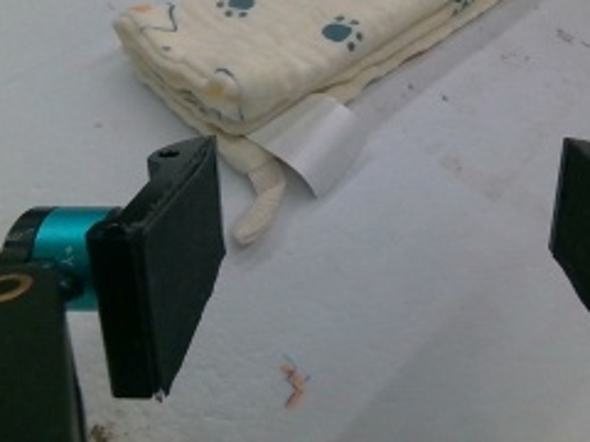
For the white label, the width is 29 mm.
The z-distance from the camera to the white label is 180 mm.
